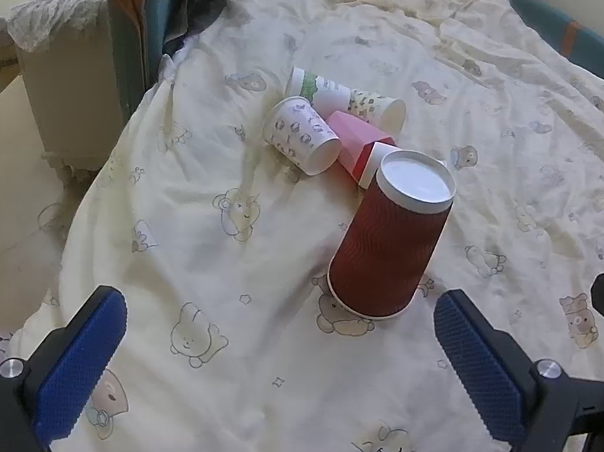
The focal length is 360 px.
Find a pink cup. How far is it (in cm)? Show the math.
Position in the image: (360, 139)
Edge pixels: (340, 163), (369, 123)
Span in pixels = √((369 − 340)² + (163 − 123)²) = 49 px
Physical span ≈ 5.8 cm
Depth = focal length × physical span ÷ span in pixels = 360 × 5.8 ÷ 49 = 42.6 cm
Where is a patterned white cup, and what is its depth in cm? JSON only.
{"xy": [304, 136], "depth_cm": 38.3}
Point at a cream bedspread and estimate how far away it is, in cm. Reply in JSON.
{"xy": [254, 398], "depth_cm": 21.3}
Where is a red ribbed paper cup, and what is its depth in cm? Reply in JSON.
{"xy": [386, 248], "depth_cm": 25.2}
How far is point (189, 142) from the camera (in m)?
0.382
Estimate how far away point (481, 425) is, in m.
0.206
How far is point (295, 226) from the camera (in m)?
0.357
